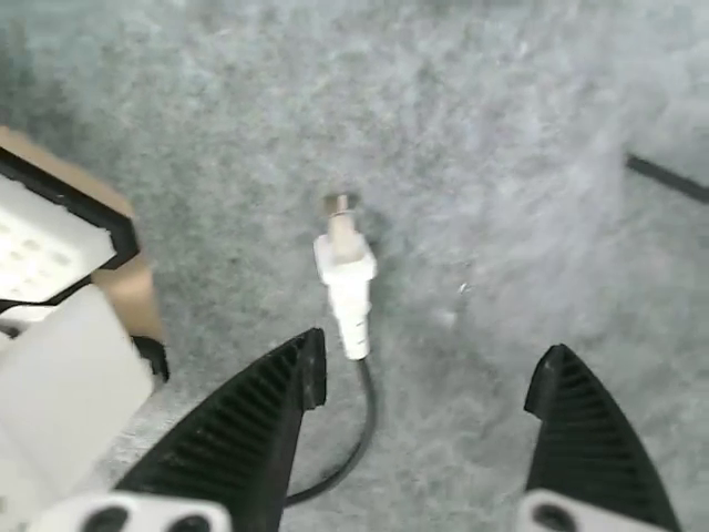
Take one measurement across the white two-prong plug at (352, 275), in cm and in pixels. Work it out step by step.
True span ~ 1.6 cm
Edges: (326, 284), (375, 268)
Span in pixels = sqrt((375 - 326)**2 + (284 - 268)**2) = 52 px
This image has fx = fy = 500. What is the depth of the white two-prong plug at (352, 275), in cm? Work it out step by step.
Distance from the camera = focal length * true span / span in pixels = 500 * 1.6 / 52 = 15.4 cm
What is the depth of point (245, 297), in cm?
17.3
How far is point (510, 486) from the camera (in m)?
0.191
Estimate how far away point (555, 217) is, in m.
0.137
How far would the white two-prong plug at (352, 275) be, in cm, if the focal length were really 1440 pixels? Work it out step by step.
Distance from the camera = focal length * true span / span in pixels = 1440 * 1.6 / 52 = 44.3 cm
